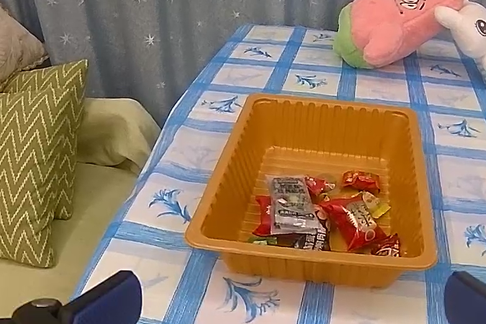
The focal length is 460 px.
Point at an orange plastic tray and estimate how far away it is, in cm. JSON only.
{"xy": [280, 135], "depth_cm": 60.3}
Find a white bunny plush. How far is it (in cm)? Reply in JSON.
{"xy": [477, 34], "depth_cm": 70.8}
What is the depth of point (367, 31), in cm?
75.1
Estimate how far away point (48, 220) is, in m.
0.86
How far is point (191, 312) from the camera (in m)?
0.40
